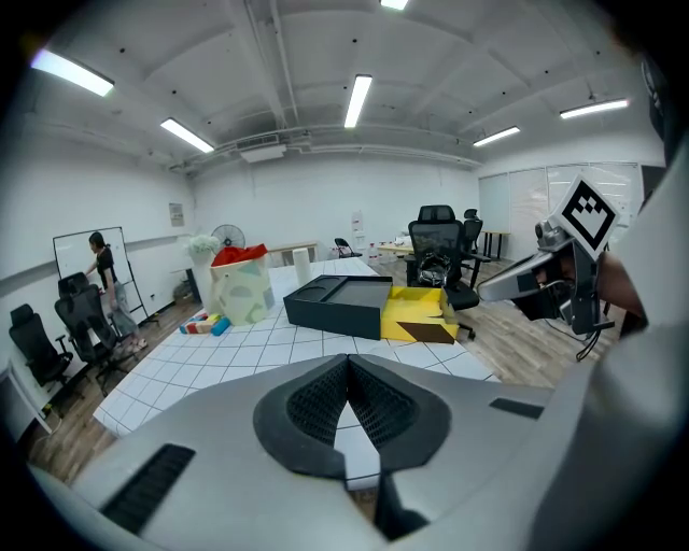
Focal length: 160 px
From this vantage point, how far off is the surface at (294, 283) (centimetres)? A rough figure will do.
76 cm

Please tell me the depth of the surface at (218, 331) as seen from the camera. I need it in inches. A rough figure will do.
15 in

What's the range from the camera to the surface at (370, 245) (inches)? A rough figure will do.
156 in

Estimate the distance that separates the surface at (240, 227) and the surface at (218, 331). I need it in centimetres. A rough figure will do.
404 cm

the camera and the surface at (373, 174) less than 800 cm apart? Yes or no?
yes

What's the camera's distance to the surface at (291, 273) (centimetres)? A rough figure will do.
95 cm

